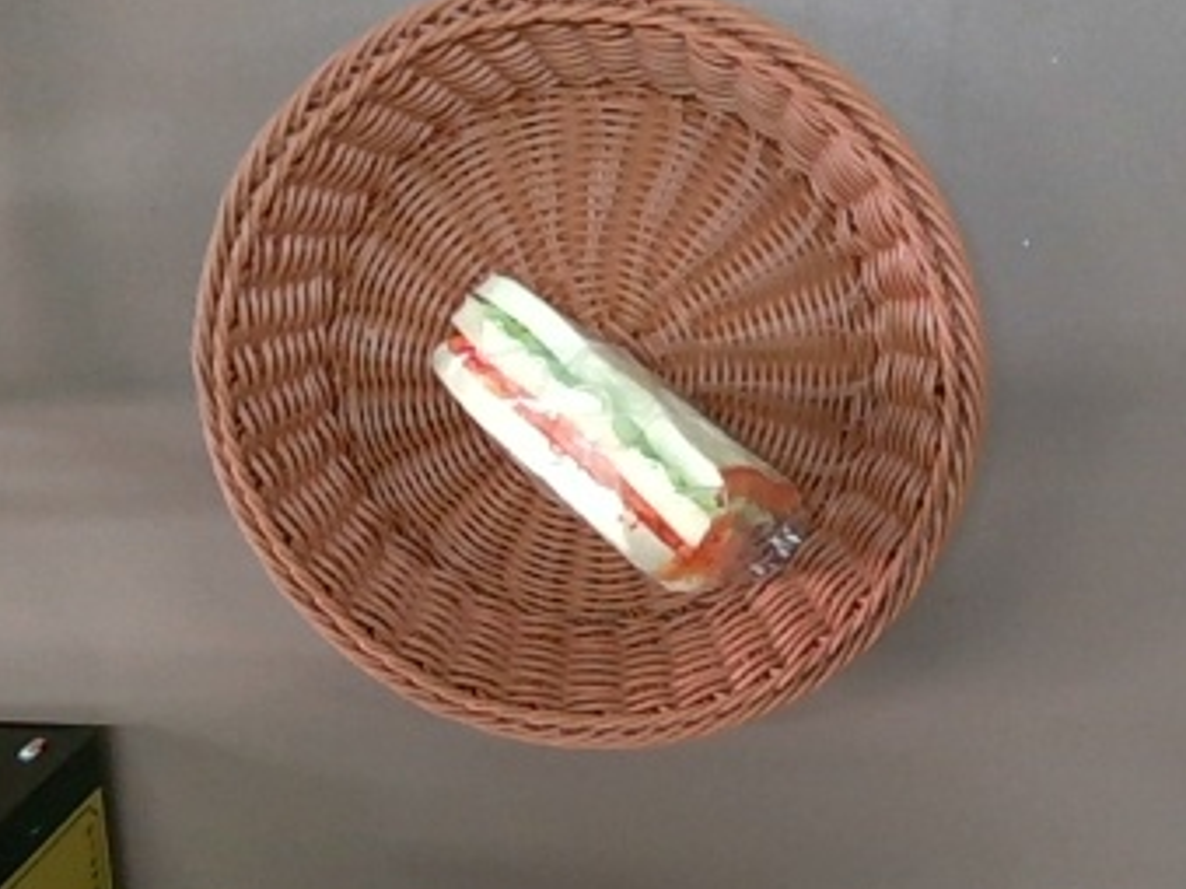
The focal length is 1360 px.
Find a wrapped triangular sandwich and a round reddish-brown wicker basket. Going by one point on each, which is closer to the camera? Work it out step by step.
Wrapped triangular sandwich: pixel (606, 435), depth ≈ 47.5 cm
Round reddish-brown wicker basket: pixel (320, 484), depth ≈ 54.8 cm
Depths: 47.5 < 54.8
Answer: wrapped triangular sandwich
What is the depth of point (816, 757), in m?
0.599
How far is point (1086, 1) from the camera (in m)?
0.526
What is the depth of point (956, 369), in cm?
50.2
